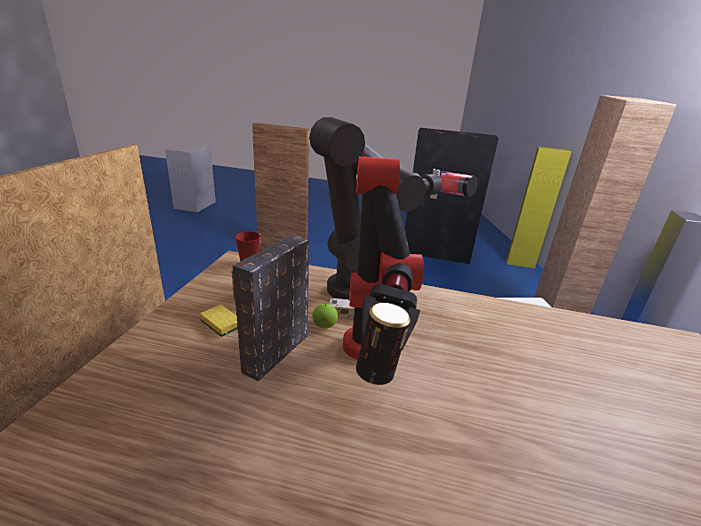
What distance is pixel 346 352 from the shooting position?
103.3cm

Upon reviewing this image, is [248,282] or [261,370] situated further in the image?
[261,370]

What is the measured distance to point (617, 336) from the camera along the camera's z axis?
3.902 ft

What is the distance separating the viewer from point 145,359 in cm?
97.3

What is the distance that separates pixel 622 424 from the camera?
2.914ft

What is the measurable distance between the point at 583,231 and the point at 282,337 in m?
1.90

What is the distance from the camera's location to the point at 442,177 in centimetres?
132.7

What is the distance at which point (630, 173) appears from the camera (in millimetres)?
1981

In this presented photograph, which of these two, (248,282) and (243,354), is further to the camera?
(243,354)

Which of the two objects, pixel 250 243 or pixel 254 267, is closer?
pixel 254 267

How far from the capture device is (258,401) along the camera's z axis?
88.0 centimetres

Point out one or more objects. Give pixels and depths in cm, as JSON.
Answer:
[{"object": "sponge", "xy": [219, 320], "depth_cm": 109.1}, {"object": "box", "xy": [271, 304], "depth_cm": 88.9}, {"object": "cup", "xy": [248, 246], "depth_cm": 136.3}, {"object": "bottle", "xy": [458, 184], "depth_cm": 128.0}]

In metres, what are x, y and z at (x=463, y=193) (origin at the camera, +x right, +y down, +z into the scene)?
(0.367, -0.227, 1.283)

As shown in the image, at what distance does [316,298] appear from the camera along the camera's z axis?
4.165 feet

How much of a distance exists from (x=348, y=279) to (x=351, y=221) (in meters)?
0.20

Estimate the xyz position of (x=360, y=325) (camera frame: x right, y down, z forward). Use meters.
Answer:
(0.025, 0.158, 0.997)

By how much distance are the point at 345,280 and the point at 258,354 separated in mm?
438

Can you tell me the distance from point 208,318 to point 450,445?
2.290ft
